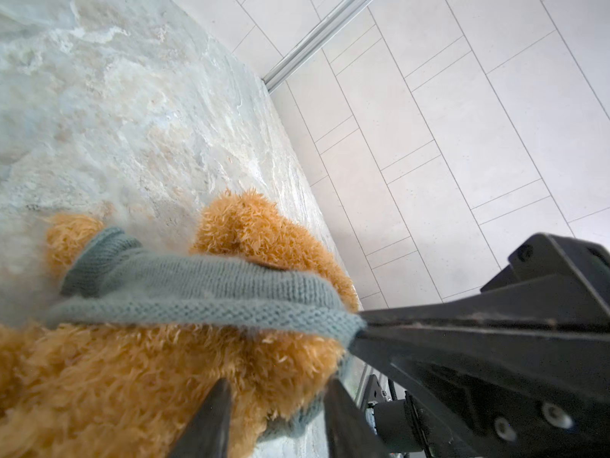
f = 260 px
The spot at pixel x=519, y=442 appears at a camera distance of 10.0 cm.
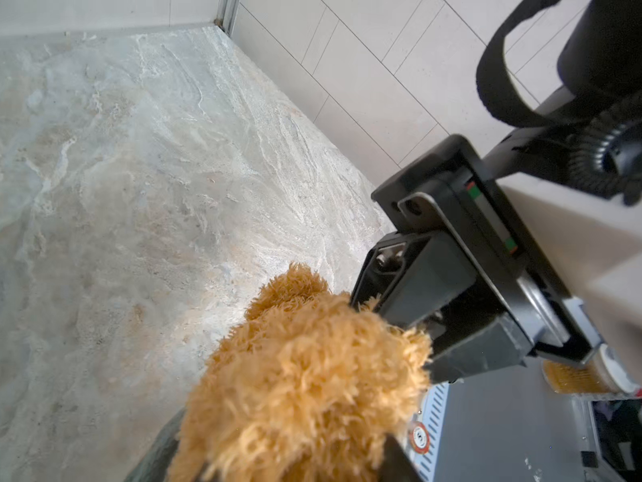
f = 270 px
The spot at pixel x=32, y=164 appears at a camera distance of 31.3 cm.
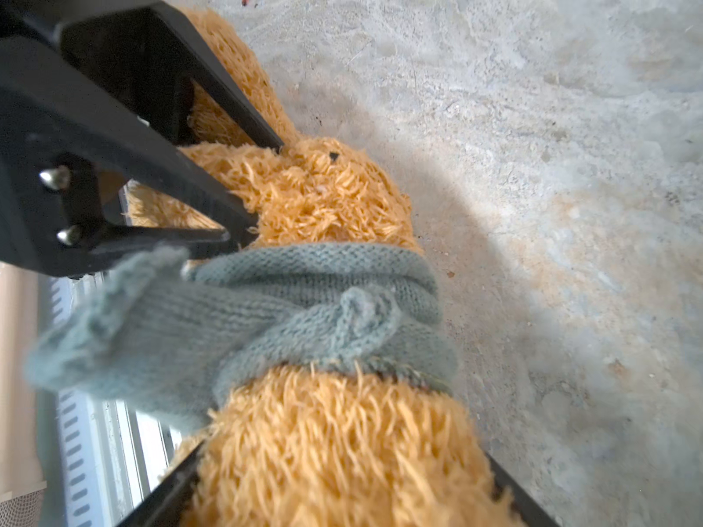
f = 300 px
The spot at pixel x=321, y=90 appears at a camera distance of 23.8 cm.
